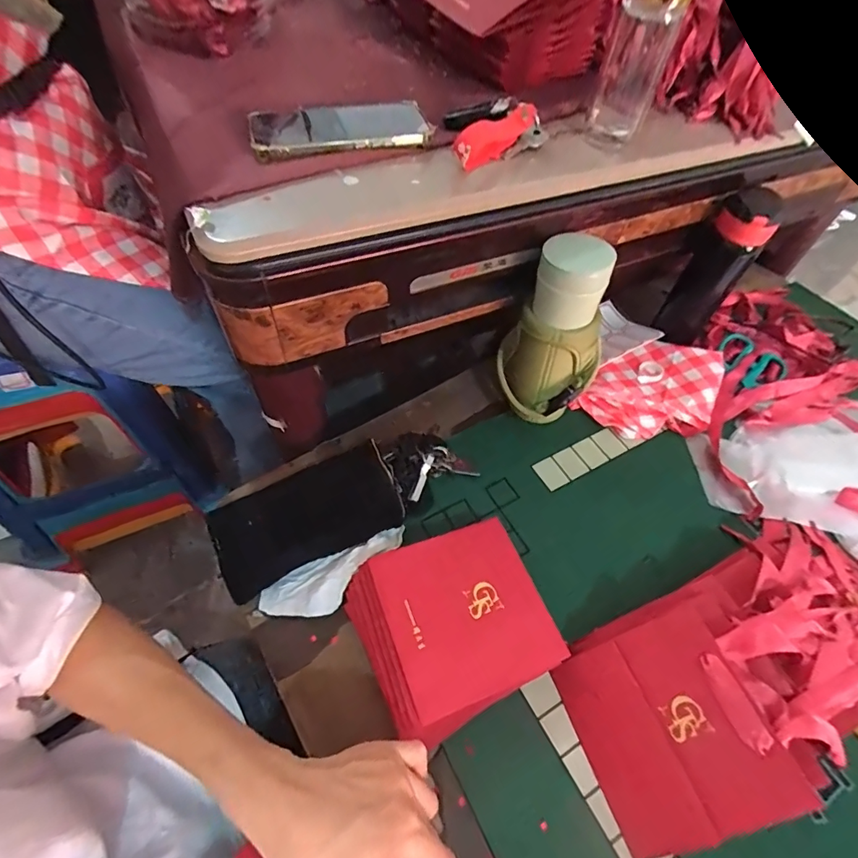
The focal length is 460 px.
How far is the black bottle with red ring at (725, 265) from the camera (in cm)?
60.3
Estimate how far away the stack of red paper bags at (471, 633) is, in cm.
42.6
